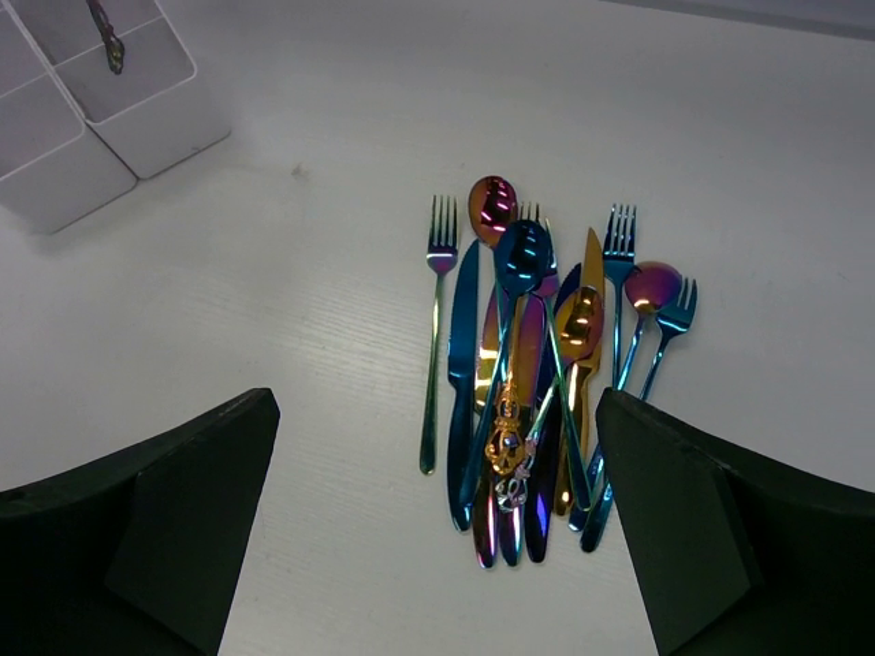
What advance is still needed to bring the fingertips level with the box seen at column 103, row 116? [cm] 34.0 cm
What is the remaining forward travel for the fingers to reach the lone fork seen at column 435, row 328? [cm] 17.9 cm
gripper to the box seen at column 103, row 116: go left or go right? Left
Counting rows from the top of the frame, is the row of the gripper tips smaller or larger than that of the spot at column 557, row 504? Smaller
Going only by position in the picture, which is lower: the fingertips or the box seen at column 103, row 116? The fingertips
